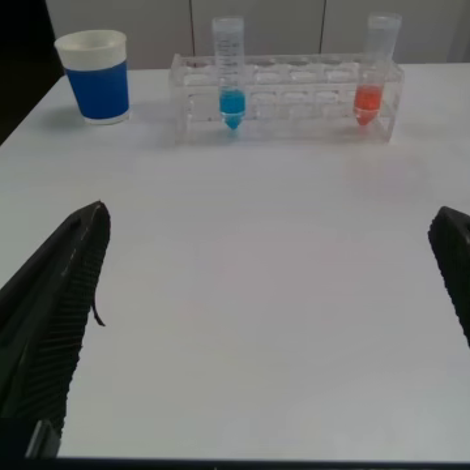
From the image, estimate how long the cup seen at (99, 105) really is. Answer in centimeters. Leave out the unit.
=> 10.7
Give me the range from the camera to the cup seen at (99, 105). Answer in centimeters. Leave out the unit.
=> 48.8
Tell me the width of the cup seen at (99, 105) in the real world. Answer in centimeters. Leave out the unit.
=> 6.4
